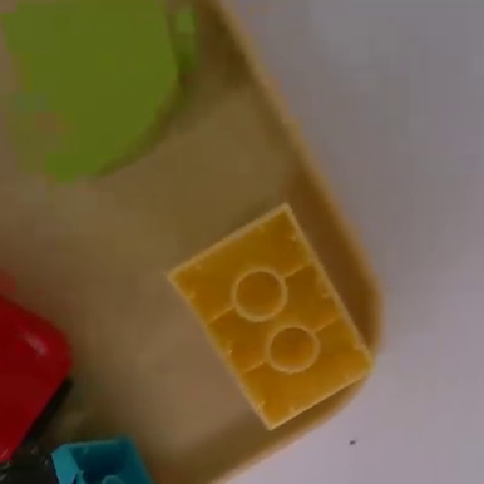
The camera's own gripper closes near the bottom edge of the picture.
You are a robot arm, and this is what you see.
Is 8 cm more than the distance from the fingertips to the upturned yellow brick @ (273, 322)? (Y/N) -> Y
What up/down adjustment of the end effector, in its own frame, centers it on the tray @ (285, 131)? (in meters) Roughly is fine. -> 0.06 up
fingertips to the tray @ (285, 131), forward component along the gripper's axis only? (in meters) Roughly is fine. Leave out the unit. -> 0.06
